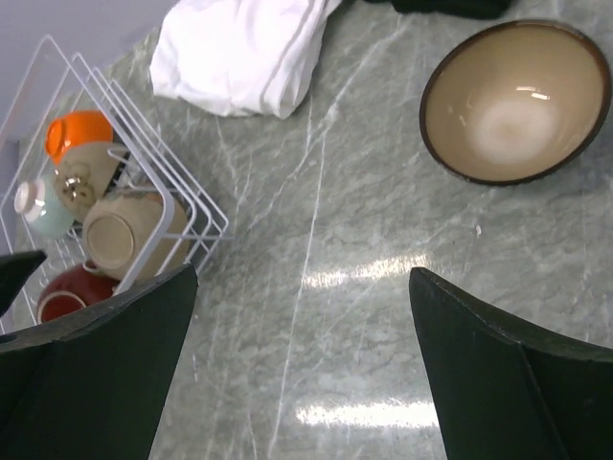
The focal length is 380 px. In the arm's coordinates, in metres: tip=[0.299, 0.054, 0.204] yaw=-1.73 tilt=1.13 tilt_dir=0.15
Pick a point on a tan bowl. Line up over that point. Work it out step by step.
Tan bowl: at (515, 101)
Going straight down, the gripper lands at: (438, 284)
Offset right in the picture ~ 0.069 m
Offset up in the picture ~ 0.141 m
Picture right, in the arm's axes = (cos(yaw), sin(yaw)) = (cos(-1.73), sin(-1.73)) = (-0.159, -0.987)
Picture up, in the arm's axes = (-sin(yaw), cos(yaw)) = (0.987, -0.159)
Move = offset right * picture right + offset up * picture up = 0.069 * (-0.159, -0.987) + 0.141 * (0.987, -0.159) = (0.128, -0.091) m
Target = tip + move = (0.299, 0.054) + (0.128, -0.091) = (0.427, -0.037) m
Distance to move = sqrt(0.128**2 + (-0.091)**2) = 0.157 m
Lined up already (within 0.02 m)? 0.157 >= 0.02, so no
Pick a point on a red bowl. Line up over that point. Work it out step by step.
Red bowl: at (81, 287)
Going straight down, the gripper lands at: (438, 284)
Offset right in the picture ~ -0.359 m
Offset up in the picture ~ -0.003 m
Picture right, in the arm's axes = (cos(yaw), sin(yaw)) = (cos(-1.73), sin(-1.73)) = (-0.159, -0.987)
Picture up, in the arm's axes = (-sin(yaw), cos(yaw)) = (0.987, -0.159)
Move = offset right * picture right + offset up * picture up = -0.359 * (-0.159, -0.987) + (-0.003) * (0.987, -0.159) = (0.054, 0.355) m
Target = tip + move = (0.299, 0.054) + (0.054, 0.355) = (0.353, 0.409) m
Distance to move = sqrt(0.054**2 + 0.355**2) = 0.359 m
Lined up already (within 0.02 m)? 0.359 >= 0.02, so no
